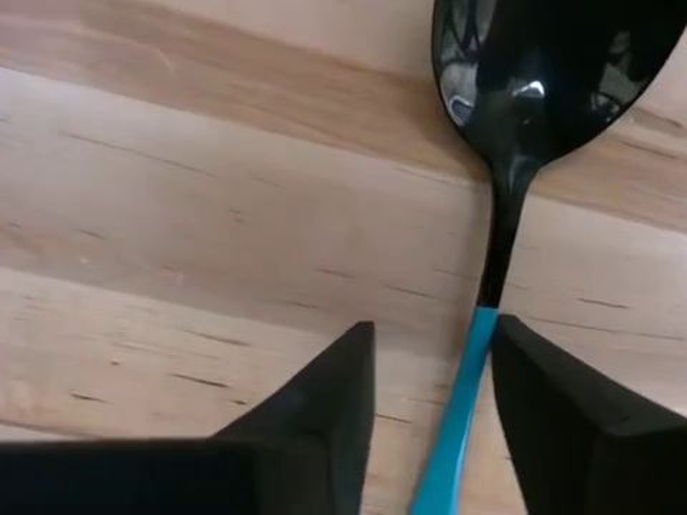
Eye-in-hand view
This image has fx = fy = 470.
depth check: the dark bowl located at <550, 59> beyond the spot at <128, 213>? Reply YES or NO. NO.
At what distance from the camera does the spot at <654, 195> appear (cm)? 7.9
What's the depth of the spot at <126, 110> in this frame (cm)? 8.7
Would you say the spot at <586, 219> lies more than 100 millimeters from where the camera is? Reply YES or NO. NO.
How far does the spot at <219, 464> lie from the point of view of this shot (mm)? 37
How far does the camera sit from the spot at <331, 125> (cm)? 8.3
